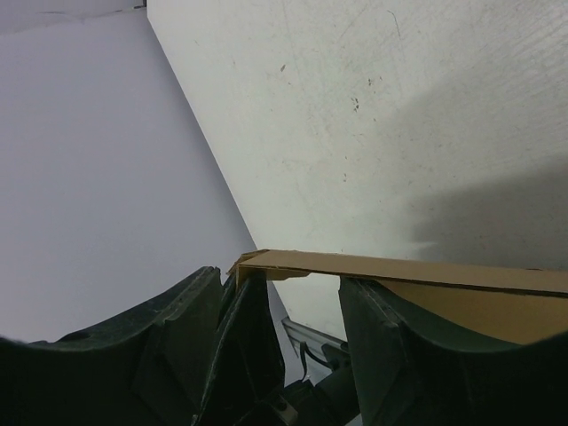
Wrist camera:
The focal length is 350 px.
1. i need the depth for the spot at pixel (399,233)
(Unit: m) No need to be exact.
0.30 meters
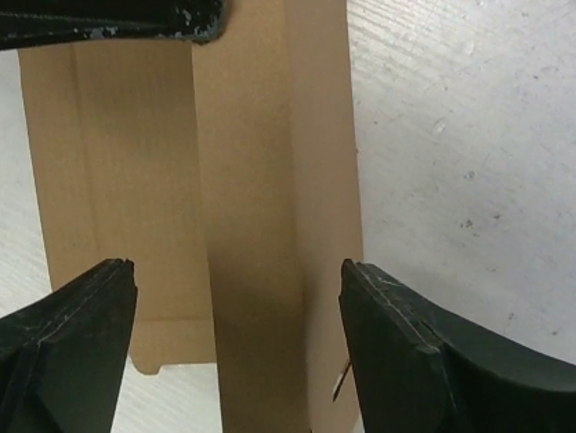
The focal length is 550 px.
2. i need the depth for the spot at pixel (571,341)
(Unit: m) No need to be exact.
0.21 meters
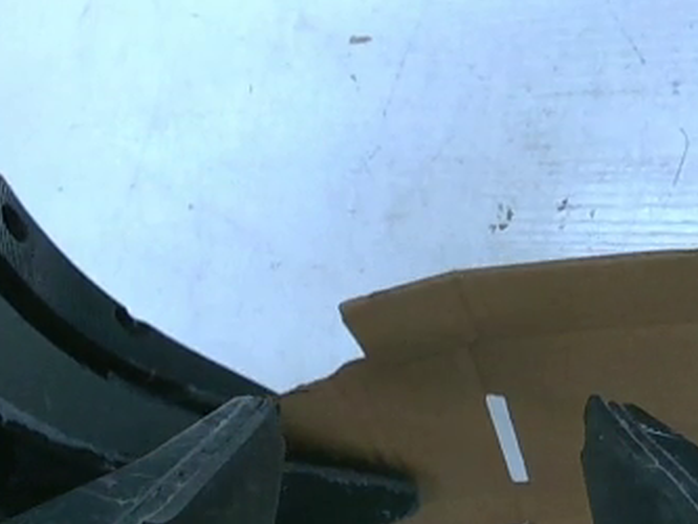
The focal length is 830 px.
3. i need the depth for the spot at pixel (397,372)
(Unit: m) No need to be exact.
0.17 meters
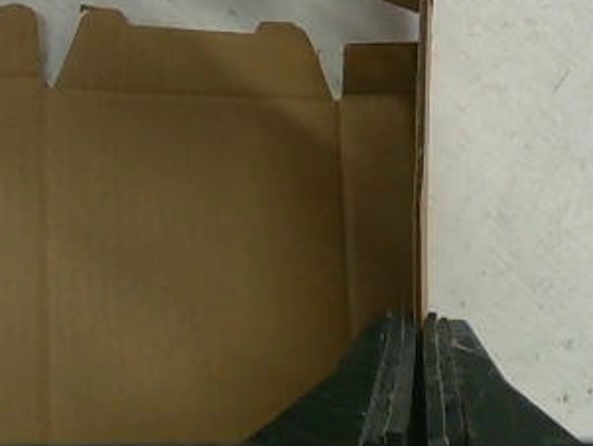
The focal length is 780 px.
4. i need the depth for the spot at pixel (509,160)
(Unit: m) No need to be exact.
0.25 meters
